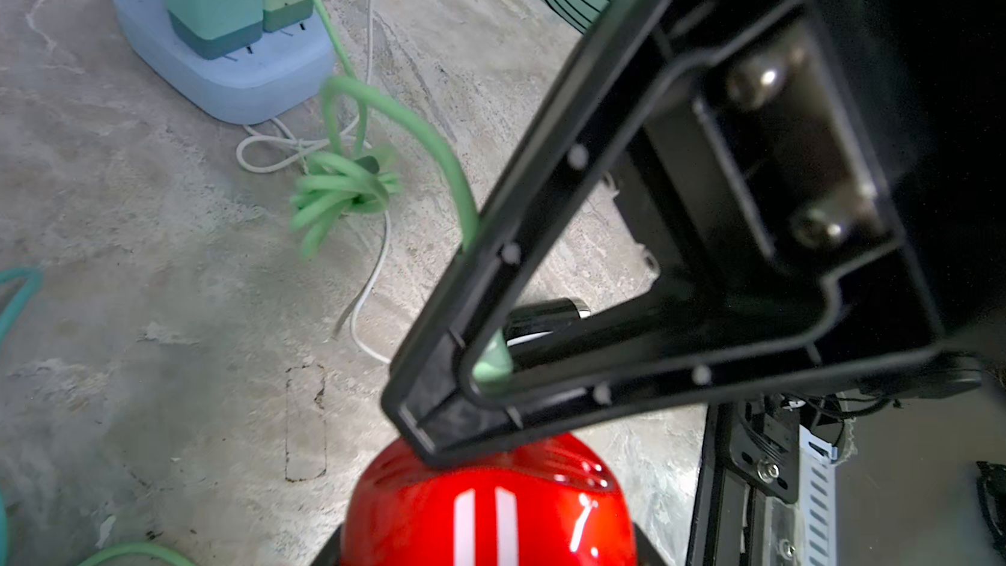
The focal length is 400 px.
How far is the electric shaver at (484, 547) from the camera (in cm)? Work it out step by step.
True size ≈ 5.3 cm
Opposite edges: (341, 547), (636, 547)
Size in the image = 636 - 341 = 295 px
Distance = focal length × true size / size in the image = 400 × 5.3 / 295 = 7.2 cm
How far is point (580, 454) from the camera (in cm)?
7.8
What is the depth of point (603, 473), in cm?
7.6
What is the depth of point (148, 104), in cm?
23.1
